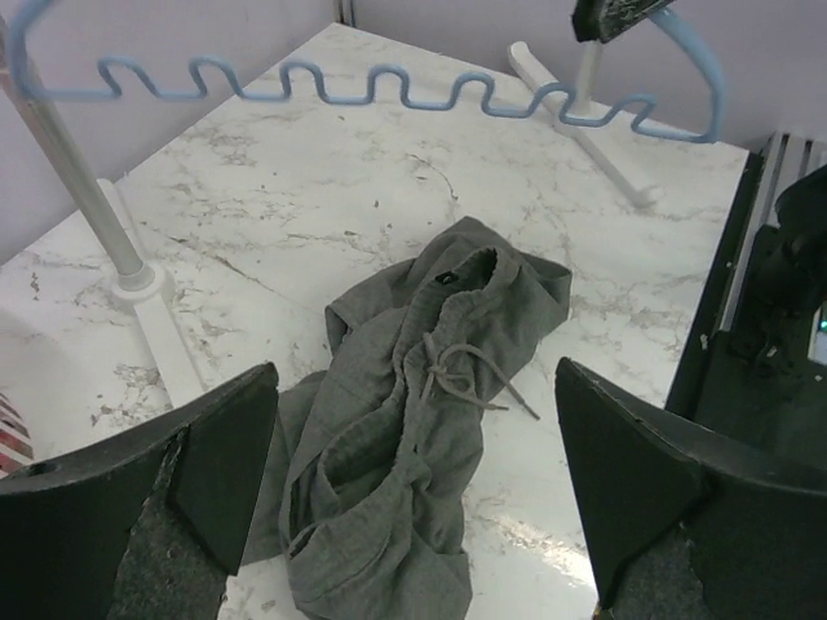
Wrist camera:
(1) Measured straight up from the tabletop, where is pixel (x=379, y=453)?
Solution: 0.05 m
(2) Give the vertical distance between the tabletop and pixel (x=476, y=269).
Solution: 0.08 m
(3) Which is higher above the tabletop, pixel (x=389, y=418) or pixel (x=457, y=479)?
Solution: pixel (x=389, y=418)
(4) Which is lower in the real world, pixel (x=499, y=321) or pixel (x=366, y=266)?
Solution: pixel (x=366, y=266)
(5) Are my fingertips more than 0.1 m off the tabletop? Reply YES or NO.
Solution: YES
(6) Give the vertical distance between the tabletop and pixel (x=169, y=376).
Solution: 0.02 m
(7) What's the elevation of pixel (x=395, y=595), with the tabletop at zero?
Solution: 0.05 m
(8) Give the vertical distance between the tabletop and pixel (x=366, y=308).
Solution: 0.06 m
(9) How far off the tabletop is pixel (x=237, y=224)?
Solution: 0.00 m
